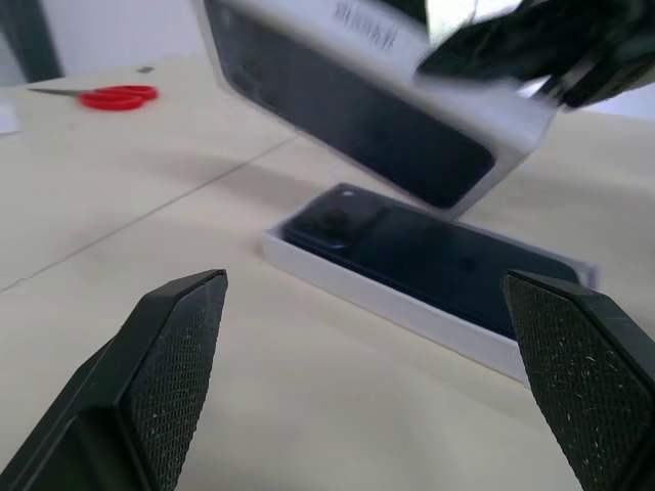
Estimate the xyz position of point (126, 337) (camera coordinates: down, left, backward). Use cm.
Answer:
(1.5, 3.4, -6.6)

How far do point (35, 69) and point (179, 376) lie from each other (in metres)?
1.01

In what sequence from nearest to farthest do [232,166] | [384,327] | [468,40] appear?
[468,40] < [384,327] < [232,166]

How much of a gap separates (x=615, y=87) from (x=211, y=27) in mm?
189

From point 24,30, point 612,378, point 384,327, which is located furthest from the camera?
point 24,30

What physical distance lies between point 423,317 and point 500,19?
0.13m

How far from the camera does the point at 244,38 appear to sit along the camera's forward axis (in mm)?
196

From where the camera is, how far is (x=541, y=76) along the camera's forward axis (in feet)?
0.56

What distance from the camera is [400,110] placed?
0.609 ft

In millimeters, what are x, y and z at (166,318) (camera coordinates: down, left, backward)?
(12, 29, -69)

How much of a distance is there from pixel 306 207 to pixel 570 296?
0.20m

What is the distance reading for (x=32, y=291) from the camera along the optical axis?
0.21m

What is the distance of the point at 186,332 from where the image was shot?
7.6 centimetres

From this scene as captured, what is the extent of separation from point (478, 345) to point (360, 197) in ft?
0.42

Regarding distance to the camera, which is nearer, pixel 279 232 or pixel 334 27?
pixel 334 27

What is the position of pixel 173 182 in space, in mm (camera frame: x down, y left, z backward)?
(-52, 126, -319)

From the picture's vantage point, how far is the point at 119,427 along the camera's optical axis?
56 millimetres

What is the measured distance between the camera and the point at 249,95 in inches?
9.36

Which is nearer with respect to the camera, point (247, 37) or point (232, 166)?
point (247, 37)

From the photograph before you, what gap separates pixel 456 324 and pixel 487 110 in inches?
3.80

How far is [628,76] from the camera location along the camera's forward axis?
0.533 feet

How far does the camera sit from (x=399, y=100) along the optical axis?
181 mm

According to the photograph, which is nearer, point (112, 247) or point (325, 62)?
point (325, 62)
